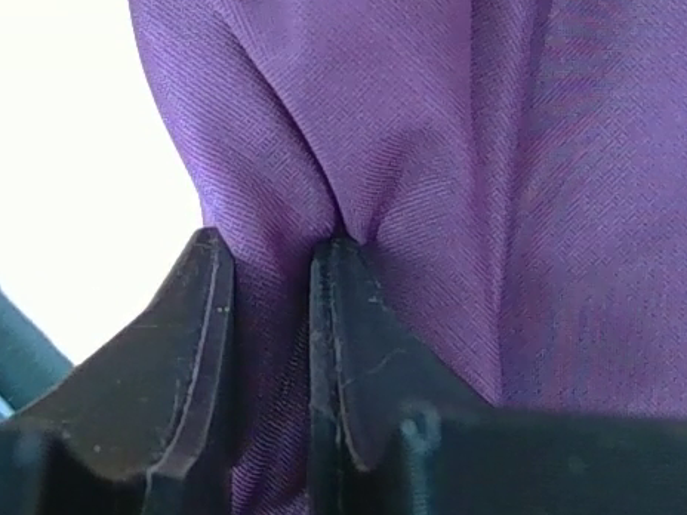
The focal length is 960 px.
The spot at (165, 19) sits 12.8 centimeters from the camera.
The camera's distance to the spot at (324, 98) comes out to 12.4 centimeters.
Comparing how far the spot at (168, 74) and the spot at (101, 51) are from the camera, the nearer is the spot at (168, 74).
The range from the camera to the spot at (92, 204) is 17.5 centimeters.
From the lens, the spot at (77, 230) is about 17.7 centimeters away.
